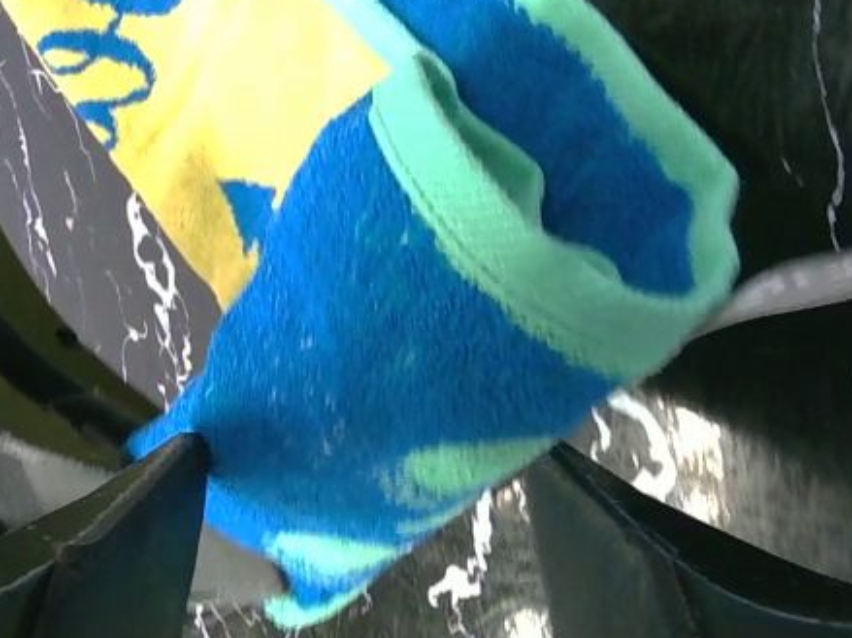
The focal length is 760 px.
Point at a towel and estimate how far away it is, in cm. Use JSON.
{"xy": [350, 460], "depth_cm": 13.0}
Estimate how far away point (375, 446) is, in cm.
12.7
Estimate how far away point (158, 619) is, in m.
0.116
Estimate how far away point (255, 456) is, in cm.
14.0
